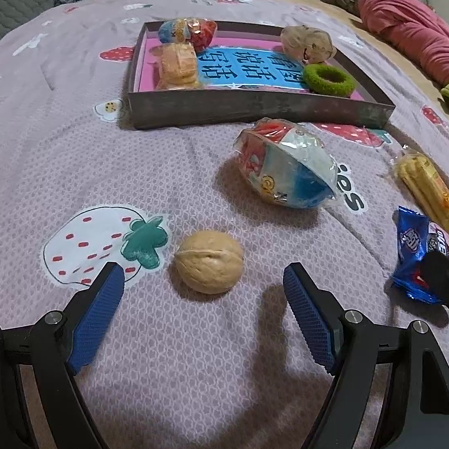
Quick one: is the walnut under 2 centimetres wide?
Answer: No.
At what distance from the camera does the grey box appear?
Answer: 22.2 centimetres.
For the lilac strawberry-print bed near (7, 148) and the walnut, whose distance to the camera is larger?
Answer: The lilac strawberry-print bed.
